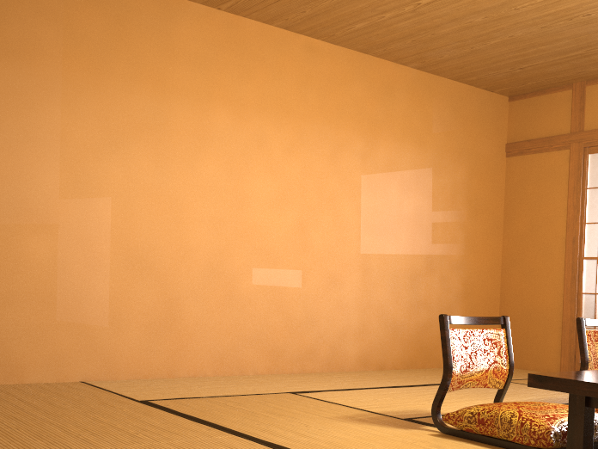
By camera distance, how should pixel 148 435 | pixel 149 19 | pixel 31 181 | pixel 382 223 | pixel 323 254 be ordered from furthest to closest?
1. pixel 382 223
2. pixel 323 254
3. pixel 149 19
4. pixel 31 181
5. pixel 148 435

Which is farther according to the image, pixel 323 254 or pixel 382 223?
pixel 382 223

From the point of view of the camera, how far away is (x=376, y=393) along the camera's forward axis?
4.68 meters

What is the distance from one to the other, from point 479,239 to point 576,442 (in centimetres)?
423

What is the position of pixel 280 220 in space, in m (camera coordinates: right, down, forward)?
(-0.13, -0.03, 5.56)

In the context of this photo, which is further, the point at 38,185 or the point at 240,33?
the point at 240,33

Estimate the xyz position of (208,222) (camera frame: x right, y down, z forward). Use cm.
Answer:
(-61, -1, 521)

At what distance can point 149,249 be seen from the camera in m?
4.94

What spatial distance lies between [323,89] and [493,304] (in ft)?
8.61

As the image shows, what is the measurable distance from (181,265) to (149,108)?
3.38 feet

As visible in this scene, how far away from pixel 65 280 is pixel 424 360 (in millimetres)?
3157

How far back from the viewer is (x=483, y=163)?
6.91m

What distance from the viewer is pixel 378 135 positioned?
20.2ft

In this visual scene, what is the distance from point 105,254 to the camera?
476cm

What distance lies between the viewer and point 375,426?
3532 mm

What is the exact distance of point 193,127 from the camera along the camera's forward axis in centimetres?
517

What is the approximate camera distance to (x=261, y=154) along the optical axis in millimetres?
5487

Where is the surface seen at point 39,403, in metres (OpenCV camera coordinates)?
(-1.28, 0.89, 3.75)

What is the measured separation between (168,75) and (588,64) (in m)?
3.30

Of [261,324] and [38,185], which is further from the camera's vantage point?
[261,324]

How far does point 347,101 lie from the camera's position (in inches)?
235

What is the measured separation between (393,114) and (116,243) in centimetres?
261

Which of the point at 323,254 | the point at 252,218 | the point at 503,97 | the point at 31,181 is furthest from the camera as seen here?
the point at 503,97
